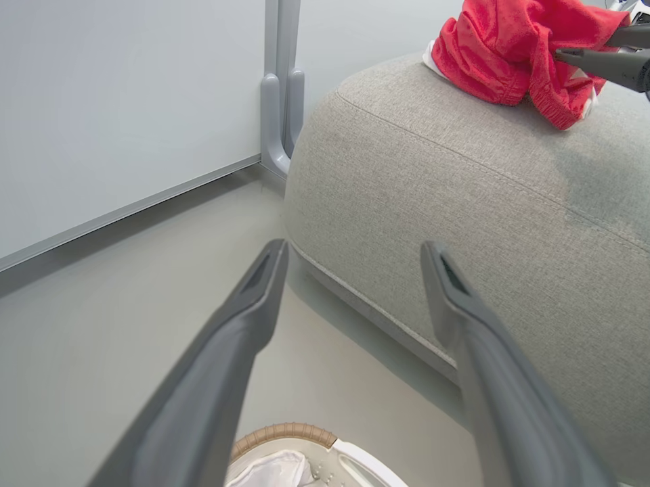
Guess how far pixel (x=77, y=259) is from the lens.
~21.7 in
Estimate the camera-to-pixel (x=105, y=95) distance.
~16.9 in
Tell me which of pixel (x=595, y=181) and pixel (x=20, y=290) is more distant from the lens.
Pixel (x=20, y=290)
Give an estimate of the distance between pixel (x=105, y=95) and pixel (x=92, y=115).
~1.2 in
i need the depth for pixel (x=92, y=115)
~16.9 in
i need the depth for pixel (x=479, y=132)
~11.8 in
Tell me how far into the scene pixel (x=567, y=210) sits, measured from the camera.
~10.2 in
